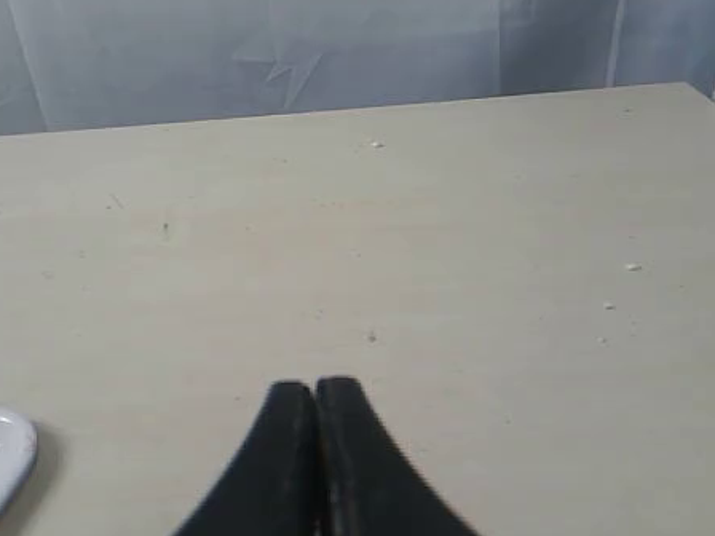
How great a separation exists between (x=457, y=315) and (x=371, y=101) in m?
0.475

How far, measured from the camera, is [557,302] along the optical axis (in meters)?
0.461

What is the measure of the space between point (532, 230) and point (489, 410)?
0.181 m

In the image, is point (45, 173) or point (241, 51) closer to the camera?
point (45, 173)

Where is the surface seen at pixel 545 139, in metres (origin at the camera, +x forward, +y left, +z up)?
(0.658, -0.155, 0.107)

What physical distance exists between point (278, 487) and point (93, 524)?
282 millimetres

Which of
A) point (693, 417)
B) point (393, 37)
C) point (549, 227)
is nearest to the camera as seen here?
point (693, 417)

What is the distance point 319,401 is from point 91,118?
0.850m

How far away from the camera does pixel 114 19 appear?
812 millimetres

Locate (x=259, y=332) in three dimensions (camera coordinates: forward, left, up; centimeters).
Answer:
(44.5, 5.6, -3.7)

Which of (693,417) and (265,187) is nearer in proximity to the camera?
(693,417)

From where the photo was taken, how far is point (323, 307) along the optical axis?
46.4 centimetres

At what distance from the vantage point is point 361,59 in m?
0.844

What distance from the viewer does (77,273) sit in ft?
1.666

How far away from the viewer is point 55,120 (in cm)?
88.3

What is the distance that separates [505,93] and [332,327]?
51.6cm

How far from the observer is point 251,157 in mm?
658

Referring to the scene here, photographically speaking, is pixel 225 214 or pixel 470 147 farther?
pixel 470 147

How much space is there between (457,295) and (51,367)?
0.233 metres

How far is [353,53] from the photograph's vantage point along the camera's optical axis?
839 millimetres

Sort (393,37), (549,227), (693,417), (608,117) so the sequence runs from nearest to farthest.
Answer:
(693,417), (549,227), (608,117), (393,37)

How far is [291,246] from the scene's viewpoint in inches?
20.73

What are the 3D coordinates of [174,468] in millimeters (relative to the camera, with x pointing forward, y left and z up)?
(360, 83, -91)
